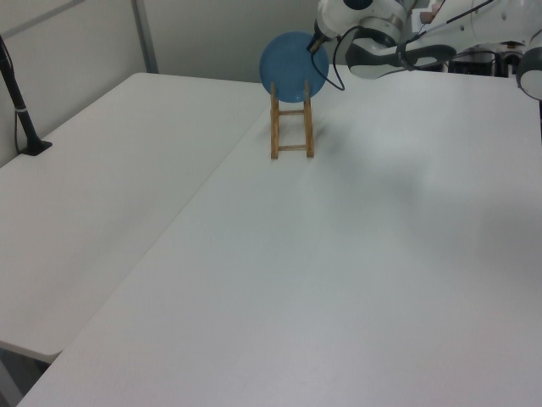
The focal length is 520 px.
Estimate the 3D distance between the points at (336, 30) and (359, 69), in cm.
12.1
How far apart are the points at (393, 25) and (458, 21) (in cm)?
19.6
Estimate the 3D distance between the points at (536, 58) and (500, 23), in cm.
9.0
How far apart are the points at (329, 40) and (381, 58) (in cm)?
22.8
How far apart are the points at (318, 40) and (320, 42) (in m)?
0.01
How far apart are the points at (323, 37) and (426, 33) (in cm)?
32.7
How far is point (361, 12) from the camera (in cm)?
108.1
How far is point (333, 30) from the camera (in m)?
1.19
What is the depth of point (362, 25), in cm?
114.2
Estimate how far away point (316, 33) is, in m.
1.29
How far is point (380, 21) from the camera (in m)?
1.12
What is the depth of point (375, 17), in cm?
111.4
